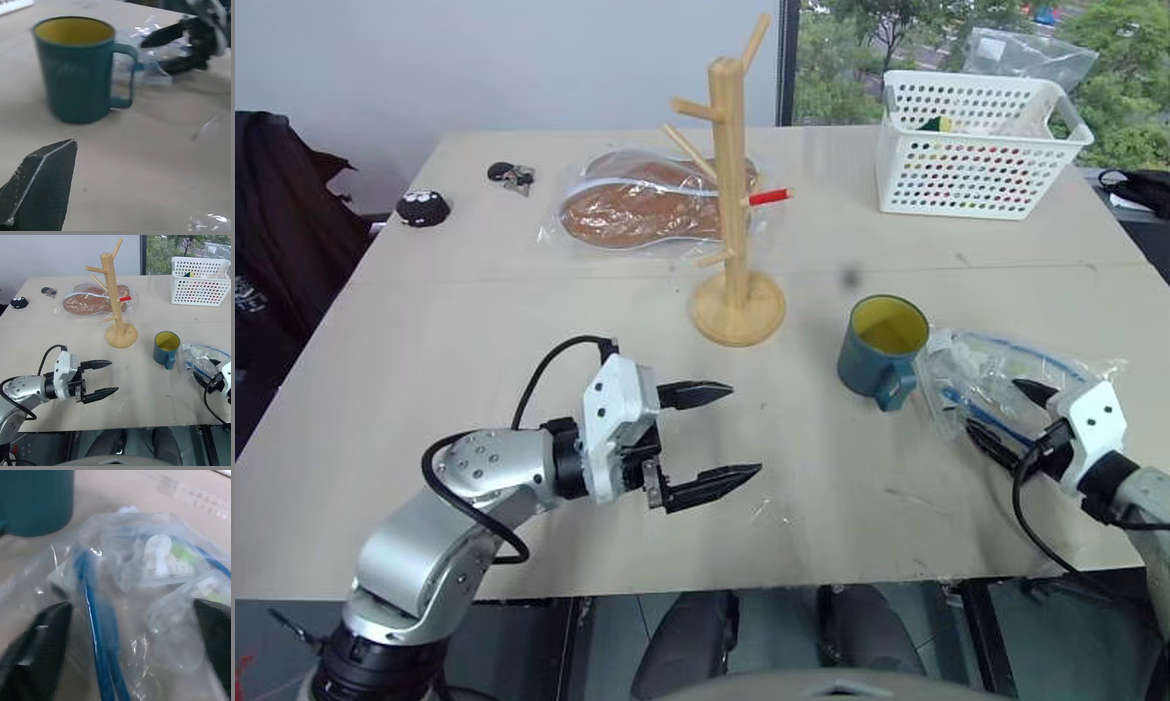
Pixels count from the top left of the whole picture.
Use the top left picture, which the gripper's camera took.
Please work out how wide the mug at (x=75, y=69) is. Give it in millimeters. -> 102 mm
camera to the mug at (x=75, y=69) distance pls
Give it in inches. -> 9.3 in
